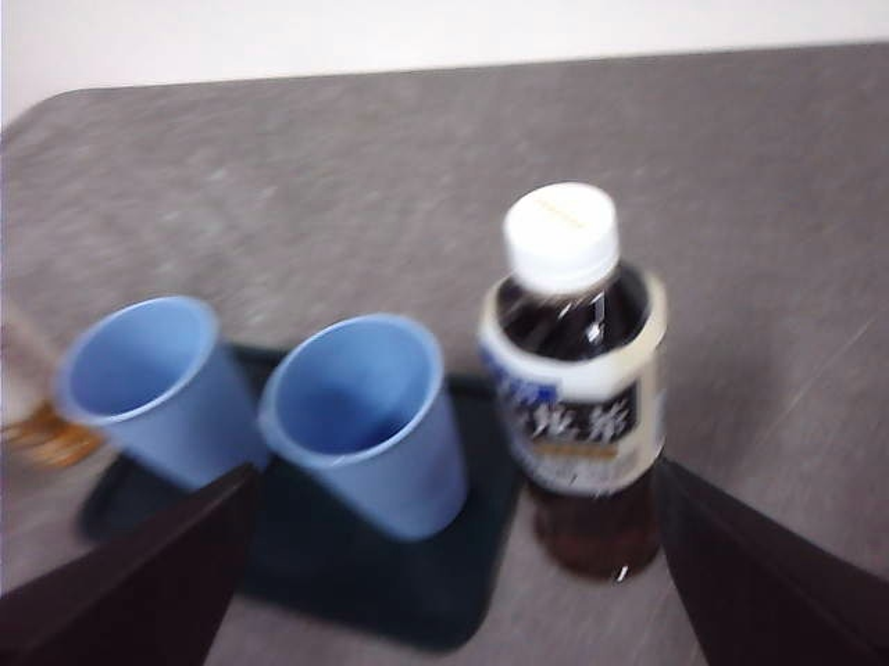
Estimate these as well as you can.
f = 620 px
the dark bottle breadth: 0.053 m
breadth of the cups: 0.110 m
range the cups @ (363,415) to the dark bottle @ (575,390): 0.179 m
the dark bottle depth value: 0.189 m
